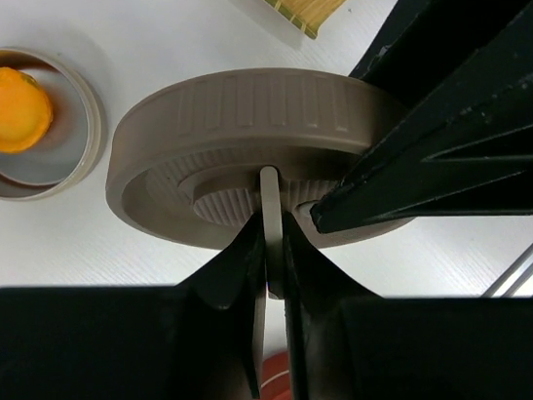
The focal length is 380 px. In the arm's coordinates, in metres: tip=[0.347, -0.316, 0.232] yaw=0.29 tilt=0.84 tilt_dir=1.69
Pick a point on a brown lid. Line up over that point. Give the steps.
Brown lid: at (192, 148)
Spot straight below the gripper: (233, 183)
Gap right in the picture ≈ -0.029 m
Gap up in the picture ≈ 0.029 m
Picture right, in the arm's axes = (cos(yaw), sin(yaw)) = (cos(0.29), sin(0.29)) = (0.958, 0.286)
Picture up, in the arm's axes = (-sin(yaw), cos(yaw)) = (-0.286, 0.958)
Move = gap right · picture right + gap up · picture up = -0.029 · (0.958, 0.286) + 0.029 · (-0.286, 0.958) = (-0.036, 0.019) m
Target = tip + move = (0.347, -0.316) + (-0.036, 0.019) = (0.311, -0.297) m
Distance to move = √((-0.036)² + 0.019²) = 0.041 m
Lined up before moving (within 0.02 m)? 0.041 ≥ 0.02, so no
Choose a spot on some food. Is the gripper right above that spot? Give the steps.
Food: at (6, 106)
Spot straight below the gripper: (233, 183)
Gap right in the picture ≈ -0.178 m
Gap up in the picture ≈ 0.065 m
Picture right, in the arm's axes = (cos(yaw), sin(yaw)) = (cos(0.29), sin(0.29)) = (0.958, 0.286)
Picture up, in the arm's axes = (-sin(yaw), cos(yaw)) = (-0.286, 0.958)
Move = gap right · picture right + gap up · picture up = -0.178 · (0.958, 0.286) + 0.065 · (-0.286, 0.958) = (-0.189, 0.011) m
Target = tip + move = (0.347, -0.316) + (-0.189, 0.011) = (0.158, -0.305) m
Distance to move = √((-0.189)² + 0.011²) = 0.189 m
Lined up (within 0.02 m)? 0.189 ≥ 0.02, so no
